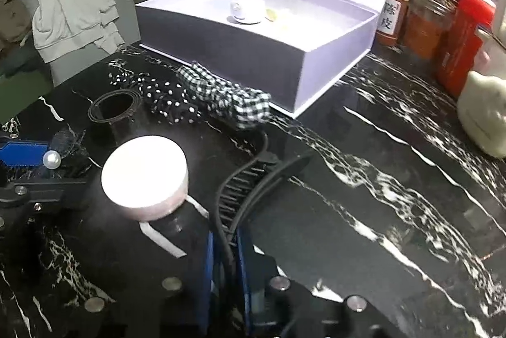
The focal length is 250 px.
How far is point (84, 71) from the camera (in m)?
0.262
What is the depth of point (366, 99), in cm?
21.0
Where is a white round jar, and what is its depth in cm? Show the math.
Pixel: (143, 172)
Edge pixels: (107, 198), (186, 159)
Apparent size = sqrt((186 - 107)^2 + (198 - 159)^2) = 88 px
True size ≈ 4.9 cm
Distance = focal length * true size / apparent size = 250 * 4.9 / 88 = 13.9 cm
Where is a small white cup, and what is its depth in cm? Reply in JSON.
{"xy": [246, 10], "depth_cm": 29.3}
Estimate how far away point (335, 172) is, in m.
0.158
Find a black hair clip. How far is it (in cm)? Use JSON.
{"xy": [254, 184], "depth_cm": 14.5}
